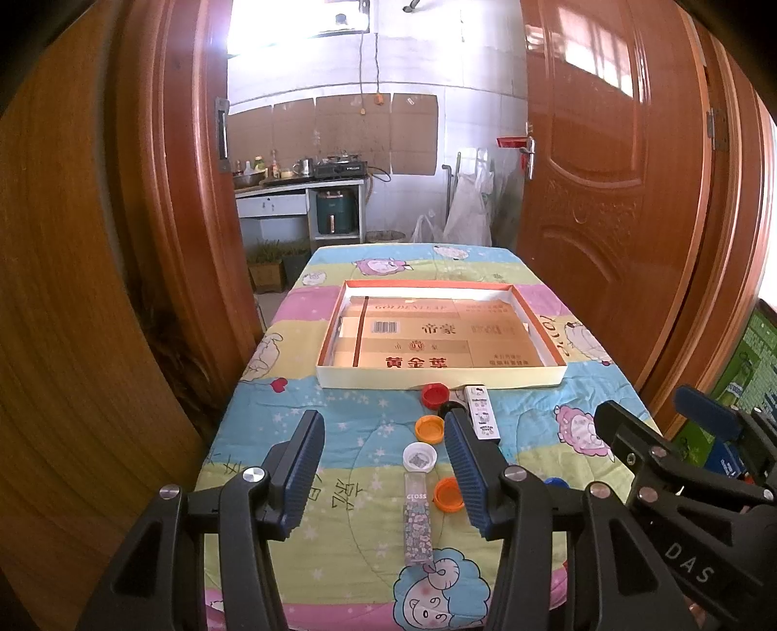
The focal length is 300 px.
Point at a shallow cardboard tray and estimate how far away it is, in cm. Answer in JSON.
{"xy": [442, 376], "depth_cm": 32.1}
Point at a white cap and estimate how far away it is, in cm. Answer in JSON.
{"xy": [419, 456], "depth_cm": 26.2}
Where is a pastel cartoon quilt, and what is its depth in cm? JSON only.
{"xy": [350, 456], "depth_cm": 26.3}
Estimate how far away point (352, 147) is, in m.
1.840
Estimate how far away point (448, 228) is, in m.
1.676
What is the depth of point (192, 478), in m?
0.242
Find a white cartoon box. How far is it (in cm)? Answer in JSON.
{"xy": [481, 411], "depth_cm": 29.2}
